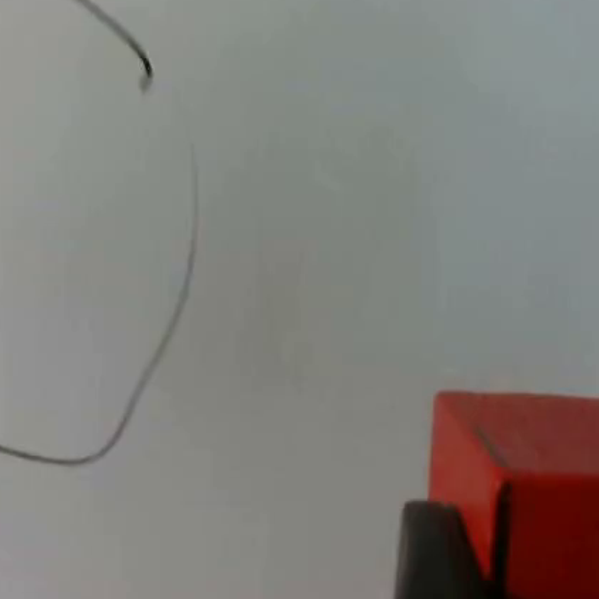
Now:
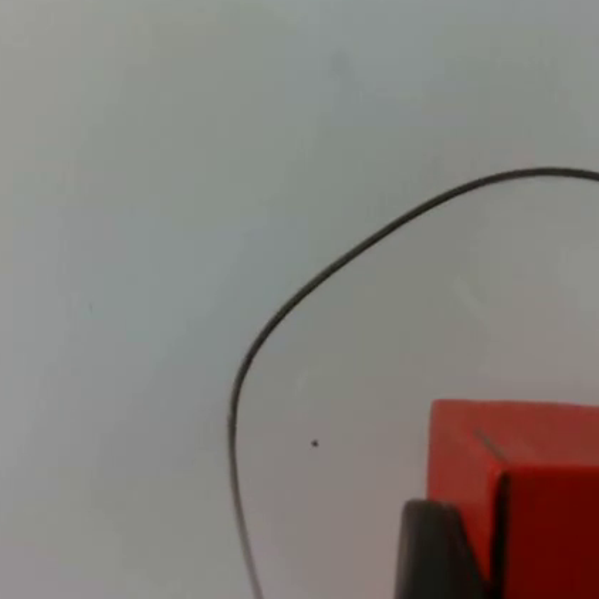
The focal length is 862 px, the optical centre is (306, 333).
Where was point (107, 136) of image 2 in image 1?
out of view
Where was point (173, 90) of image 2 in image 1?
out of view
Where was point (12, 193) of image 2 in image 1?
out of view
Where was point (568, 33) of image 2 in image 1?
out of view
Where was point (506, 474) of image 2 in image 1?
on the gripper
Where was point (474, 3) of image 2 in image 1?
out of view
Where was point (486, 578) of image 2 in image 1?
on the gripper
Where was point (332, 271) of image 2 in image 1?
out of view
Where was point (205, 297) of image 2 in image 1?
out of view
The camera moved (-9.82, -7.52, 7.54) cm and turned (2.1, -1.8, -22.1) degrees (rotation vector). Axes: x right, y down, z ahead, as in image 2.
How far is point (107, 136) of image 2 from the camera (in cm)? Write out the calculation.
Match in image 1: out of view, so can't triangulate
Estimated depth ≈ 15.9 cm
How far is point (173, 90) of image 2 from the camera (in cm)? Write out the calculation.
Match in image 1: out of view, so can't triangulate
Estimated depth ≈ 15.9 cm
